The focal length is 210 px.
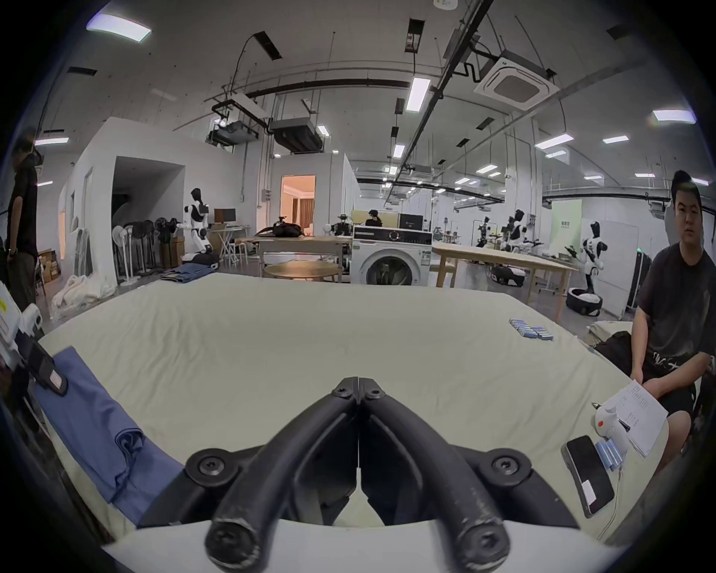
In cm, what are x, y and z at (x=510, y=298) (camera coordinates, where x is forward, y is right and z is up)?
(94.9, 82.2, -6.4)

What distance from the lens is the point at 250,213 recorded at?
5.511m

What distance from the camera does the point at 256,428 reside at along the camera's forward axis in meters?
0.242

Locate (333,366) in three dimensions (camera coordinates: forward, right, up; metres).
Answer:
(0.414, -0.051, -0.163)

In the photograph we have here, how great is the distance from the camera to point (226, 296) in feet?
2.463

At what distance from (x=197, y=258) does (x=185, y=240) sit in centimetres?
159.9

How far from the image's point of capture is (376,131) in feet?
22.476

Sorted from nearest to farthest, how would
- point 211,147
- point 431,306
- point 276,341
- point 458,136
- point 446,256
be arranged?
point 276,341, point 431,306, point 446,256, point 211,147, point 458,136

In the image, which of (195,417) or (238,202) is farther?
(238,202)

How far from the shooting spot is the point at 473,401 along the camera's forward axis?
31.6 cm

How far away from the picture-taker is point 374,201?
309.18 inches

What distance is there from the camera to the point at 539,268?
1.437 metres

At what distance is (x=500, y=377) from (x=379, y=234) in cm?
125.5

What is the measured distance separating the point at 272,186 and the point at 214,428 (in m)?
7.137

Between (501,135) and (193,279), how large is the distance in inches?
330.57

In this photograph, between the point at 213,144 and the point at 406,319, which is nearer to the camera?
the point at 406,319

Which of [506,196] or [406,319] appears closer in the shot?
[406,319]

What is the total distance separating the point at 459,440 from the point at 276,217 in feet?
23.171

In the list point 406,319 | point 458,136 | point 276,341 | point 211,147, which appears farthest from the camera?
point 458,136

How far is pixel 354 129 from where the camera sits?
22.462 ft

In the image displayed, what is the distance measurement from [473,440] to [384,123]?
363.86 inches

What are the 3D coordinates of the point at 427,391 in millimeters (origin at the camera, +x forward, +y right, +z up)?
(350, 130, -194)

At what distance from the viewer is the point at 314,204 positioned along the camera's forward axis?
242.09 inches
